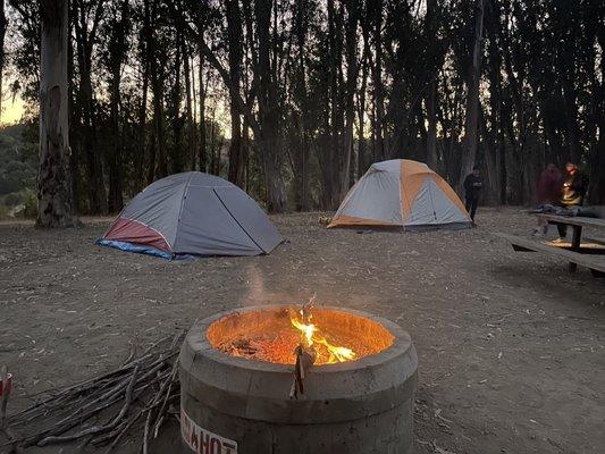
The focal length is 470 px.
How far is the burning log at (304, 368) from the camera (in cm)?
196.0
